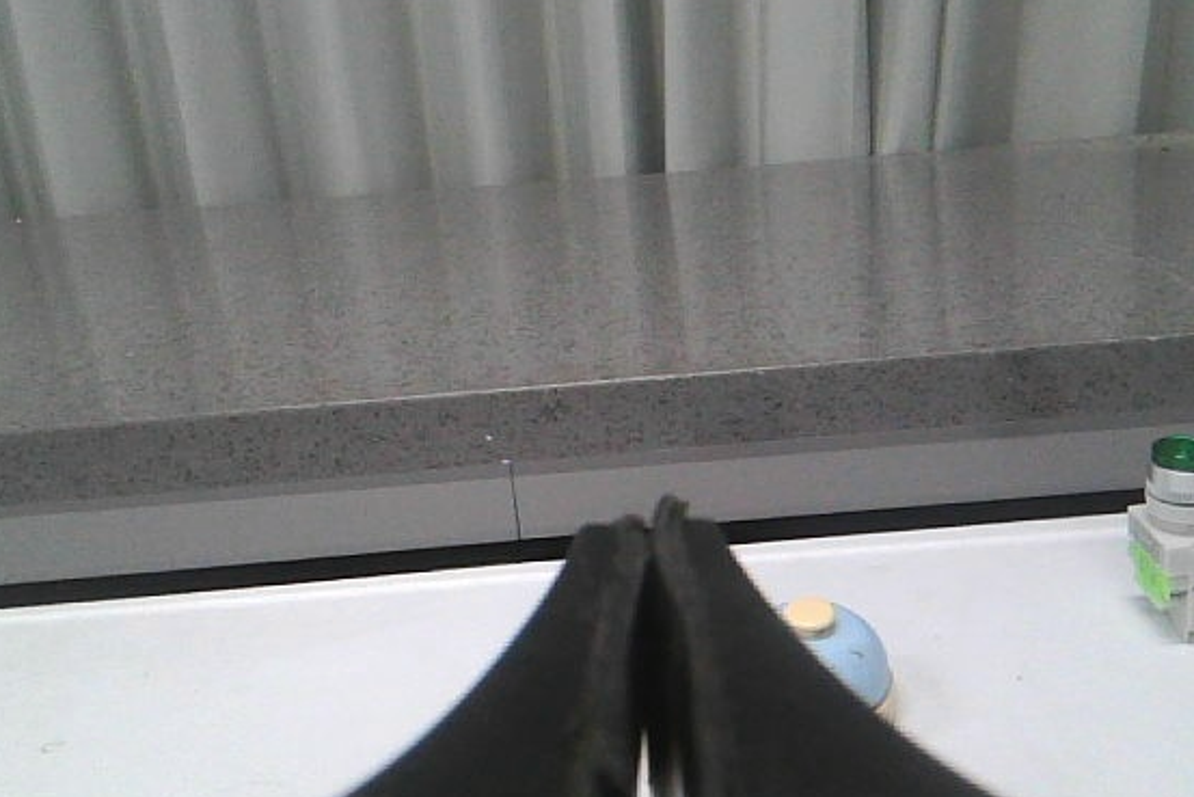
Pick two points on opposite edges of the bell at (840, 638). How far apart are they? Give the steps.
Actual size ~ 4.8 cm
Endpoints: (797, 599), (892, 687)
Size in the image = sqrt((892 - 797)**2 + (687 - 599)**2) = 129 px
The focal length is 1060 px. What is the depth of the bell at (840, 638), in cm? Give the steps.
Depth = focal length * actual size / size in the image = 1060 * 4.8 / 129 = 39.4 cm
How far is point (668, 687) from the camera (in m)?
0.098
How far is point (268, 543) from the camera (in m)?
0.544
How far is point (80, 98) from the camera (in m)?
1.104
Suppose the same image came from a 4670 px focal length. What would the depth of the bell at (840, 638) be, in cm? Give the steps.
Depth = focal length * actual size / size in the image = 4670 * 4.8 / 129 = 173.8 cm
